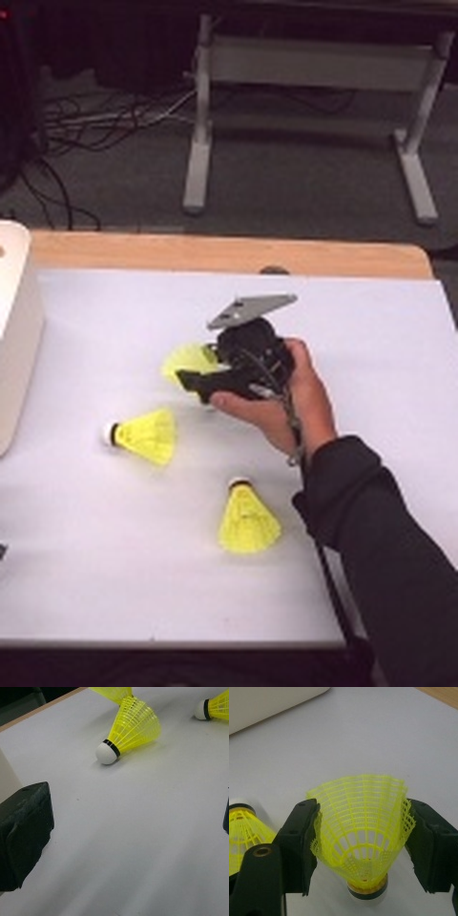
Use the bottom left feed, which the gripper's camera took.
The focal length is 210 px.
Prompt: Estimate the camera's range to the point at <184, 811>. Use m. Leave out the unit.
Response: 0.180

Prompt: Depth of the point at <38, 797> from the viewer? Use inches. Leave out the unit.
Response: 3.5

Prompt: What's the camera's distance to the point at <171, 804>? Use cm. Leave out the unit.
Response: 18.8

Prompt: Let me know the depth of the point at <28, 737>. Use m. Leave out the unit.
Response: 0.366

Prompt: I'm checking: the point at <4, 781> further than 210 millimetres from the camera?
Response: no

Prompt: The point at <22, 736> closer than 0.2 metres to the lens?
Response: no

